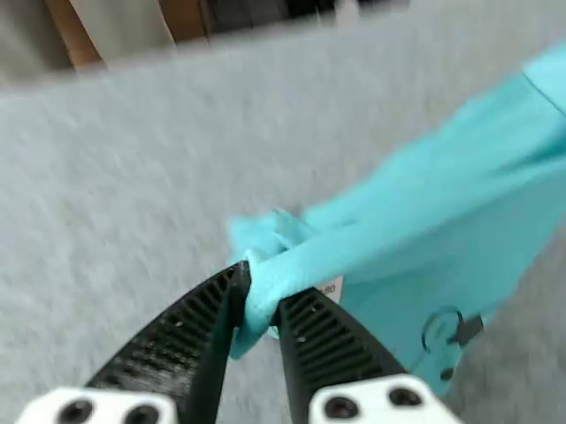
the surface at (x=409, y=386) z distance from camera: 8 centimetres.
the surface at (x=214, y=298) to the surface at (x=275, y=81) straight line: 42 centimetres.
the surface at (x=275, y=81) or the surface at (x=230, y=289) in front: The surface at (x=230, y=289).
